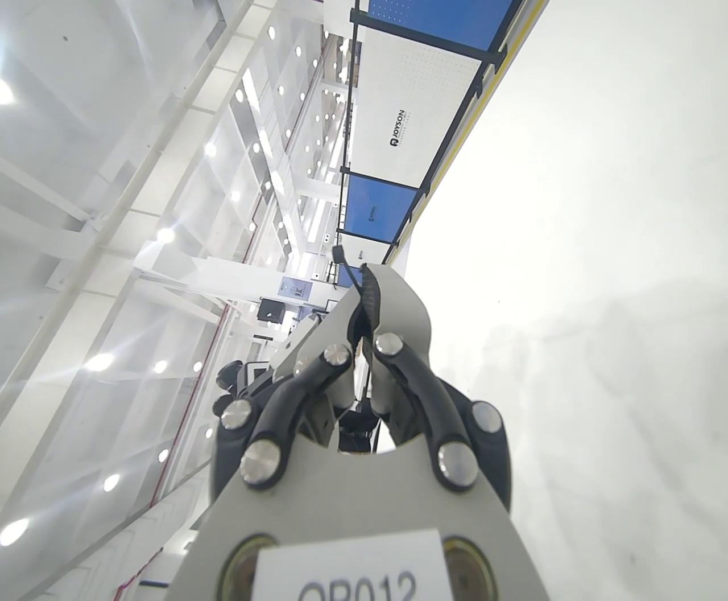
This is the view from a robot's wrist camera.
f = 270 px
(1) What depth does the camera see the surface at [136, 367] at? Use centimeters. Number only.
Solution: 487.6
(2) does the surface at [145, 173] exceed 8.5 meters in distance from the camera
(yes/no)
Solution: No
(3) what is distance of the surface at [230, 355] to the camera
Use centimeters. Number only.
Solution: 671.5
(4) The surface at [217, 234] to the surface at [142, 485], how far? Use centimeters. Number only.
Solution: 571.9
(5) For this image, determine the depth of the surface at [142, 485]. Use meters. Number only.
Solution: 5.368
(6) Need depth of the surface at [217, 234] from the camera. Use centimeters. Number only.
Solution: 608.6
